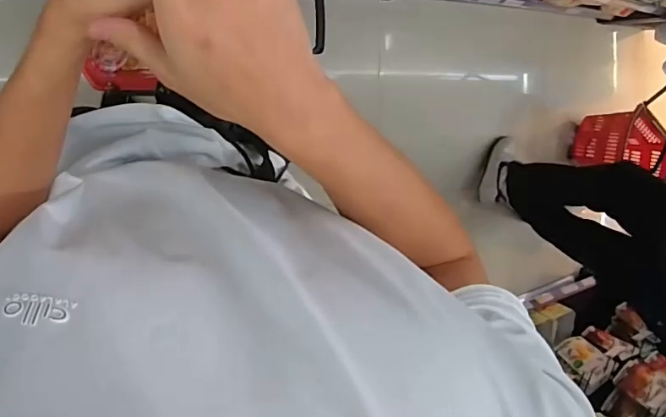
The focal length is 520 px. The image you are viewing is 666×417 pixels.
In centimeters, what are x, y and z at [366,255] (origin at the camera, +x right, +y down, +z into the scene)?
(2.3, 3.2, 35.0)

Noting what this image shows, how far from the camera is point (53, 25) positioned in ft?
0.89

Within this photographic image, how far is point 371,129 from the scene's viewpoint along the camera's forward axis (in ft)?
1.15

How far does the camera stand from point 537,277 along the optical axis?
1919mm

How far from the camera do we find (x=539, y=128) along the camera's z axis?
1819mm

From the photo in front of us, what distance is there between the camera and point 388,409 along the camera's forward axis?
221 millimetres

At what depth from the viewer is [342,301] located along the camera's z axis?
28.2 cm

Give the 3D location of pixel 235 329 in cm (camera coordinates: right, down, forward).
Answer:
(-4.3, 5.8, 23.9)

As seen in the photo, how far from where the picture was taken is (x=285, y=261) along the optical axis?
31.1cm

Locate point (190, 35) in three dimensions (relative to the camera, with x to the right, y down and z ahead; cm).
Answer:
(-7.4, -9.2, 25.7)

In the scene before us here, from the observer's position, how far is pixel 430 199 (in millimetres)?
408

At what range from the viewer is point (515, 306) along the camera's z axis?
1.216 ft

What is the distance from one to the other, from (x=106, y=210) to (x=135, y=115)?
208 millimetres
